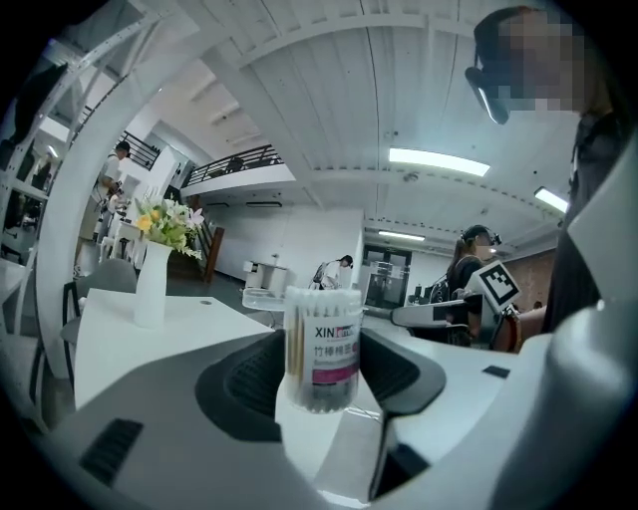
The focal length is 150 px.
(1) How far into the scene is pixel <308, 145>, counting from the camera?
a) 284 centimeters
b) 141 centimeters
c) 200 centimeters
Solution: c
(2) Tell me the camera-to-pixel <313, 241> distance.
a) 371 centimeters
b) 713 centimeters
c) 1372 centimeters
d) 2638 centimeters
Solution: a
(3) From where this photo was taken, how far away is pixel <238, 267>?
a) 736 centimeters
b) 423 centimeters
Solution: b
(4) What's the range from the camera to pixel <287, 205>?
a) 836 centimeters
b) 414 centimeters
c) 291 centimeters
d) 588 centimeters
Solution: b
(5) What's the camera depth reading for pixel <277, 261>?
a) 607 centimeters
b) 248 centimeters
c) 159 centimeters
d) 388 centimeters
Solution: d
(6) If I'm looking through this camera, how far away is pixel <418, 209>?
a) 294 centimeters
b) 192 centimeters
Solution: a
